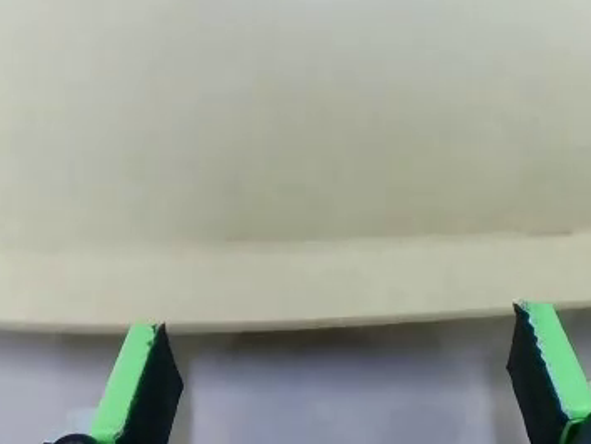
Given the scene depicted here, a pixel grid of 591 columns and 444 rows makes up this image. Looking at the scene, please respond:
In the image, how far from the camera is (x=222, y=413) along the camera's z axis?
164 mm

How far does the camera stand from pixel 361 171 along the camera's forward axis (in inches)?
5.82

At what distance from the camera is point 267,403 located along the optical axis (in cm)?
16.5

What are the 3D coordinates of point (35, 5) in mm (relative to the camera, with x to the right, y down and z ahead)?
(-71, -57, 147)

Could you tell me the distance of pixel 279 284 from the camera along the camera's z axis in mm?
144

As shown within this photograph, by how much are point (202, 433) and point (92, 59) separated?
10.5cm

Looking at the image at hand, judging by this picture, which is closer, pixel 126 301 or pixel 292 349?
pixel 126 301

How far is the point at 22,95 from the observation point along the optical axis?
14.8 cm

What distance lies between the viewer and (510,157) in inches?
5.78

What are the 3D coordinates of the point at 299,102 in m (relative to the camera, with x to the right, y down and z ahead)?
(0.001, -0.029, 0.146)

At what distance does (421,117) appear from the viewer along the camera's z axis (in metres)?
0.146

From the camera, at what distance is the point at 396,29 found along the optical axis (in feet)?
0.475

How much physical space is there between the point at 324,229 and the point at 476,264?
0.039m

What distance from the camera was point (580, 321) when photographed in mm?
173

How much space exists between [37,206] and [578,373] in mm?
135

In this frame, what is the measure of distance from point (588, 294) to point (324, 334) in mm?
74

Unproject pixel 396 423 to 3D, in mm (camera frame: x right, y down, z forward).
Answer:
(28, 57, 163)

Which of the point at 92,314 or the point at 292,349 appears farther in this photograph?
the point at 292,349

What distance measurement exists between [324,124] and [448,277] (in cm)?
4.8

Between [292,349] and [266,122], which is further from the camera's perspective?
[292,349]

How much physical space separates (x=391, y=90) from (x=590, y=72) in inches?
2.18
